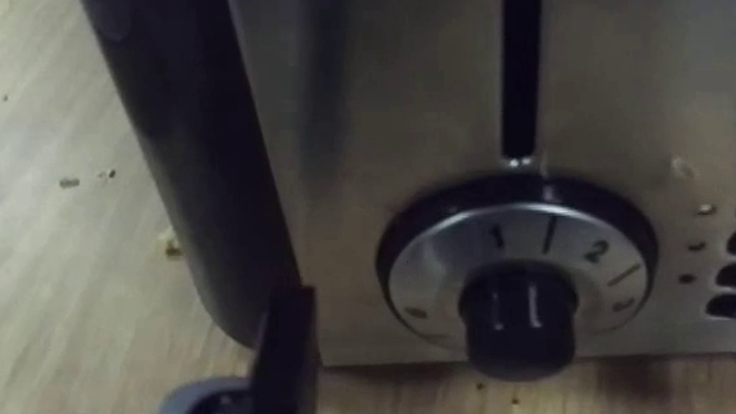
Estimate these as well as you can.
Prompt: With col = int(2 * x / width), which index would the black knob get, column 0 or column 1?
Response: Column 1.

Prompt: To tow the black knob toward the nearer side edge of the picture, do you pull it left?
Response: No.

